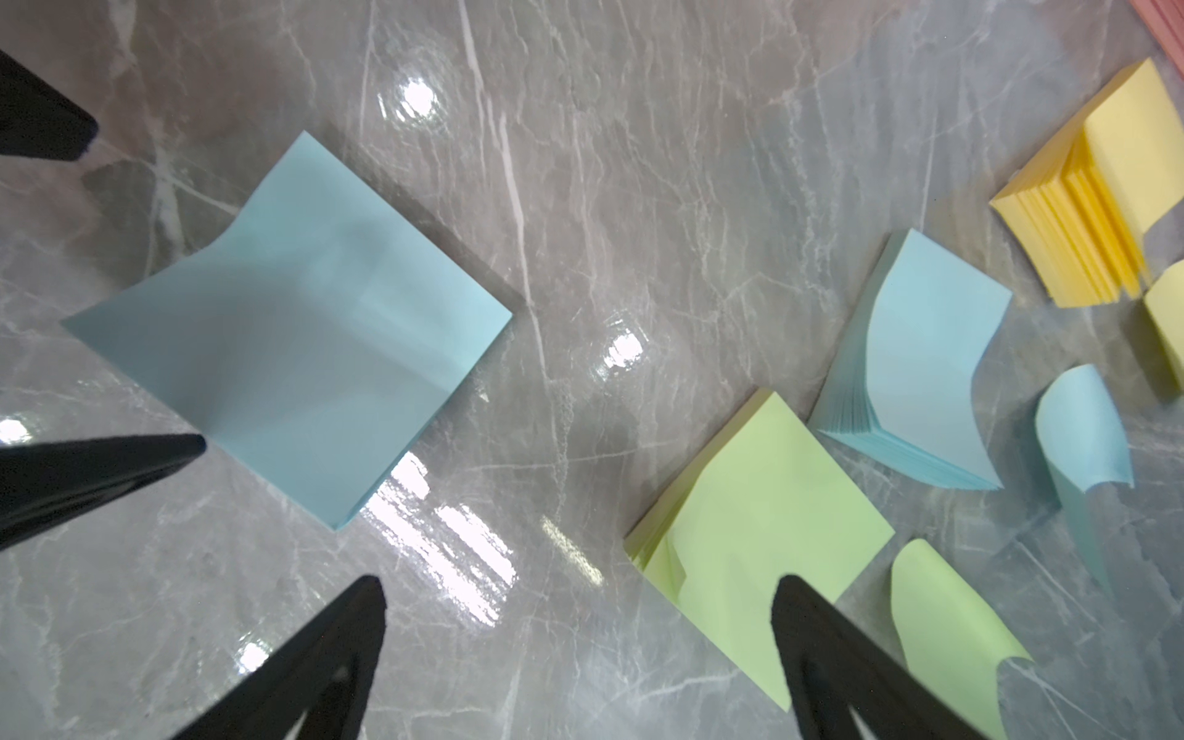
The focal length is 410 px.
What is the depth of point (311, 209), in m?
0.124
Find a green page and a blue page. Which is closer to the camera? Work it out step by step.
Green page: pixel (766, 515), depth ≈ 15.2 cm
Blue page: pixel (306, 337), depth ≈ 12.1 cm
Compare the depths: 12.1 < 15.2
Closer: blue page
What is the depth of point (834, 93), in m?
0.150
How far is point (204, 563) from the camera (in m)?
0.137
